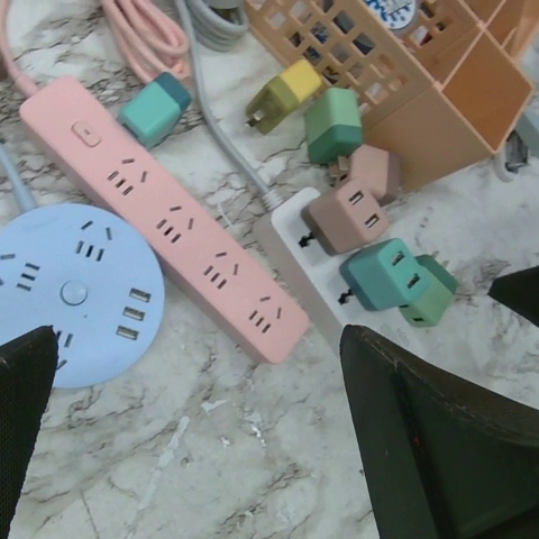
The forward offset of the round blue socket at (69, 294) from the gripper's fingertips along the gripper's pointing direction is 9.0 cm.
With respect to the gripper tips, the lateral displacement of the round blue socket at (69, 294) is 8.0 cm left.
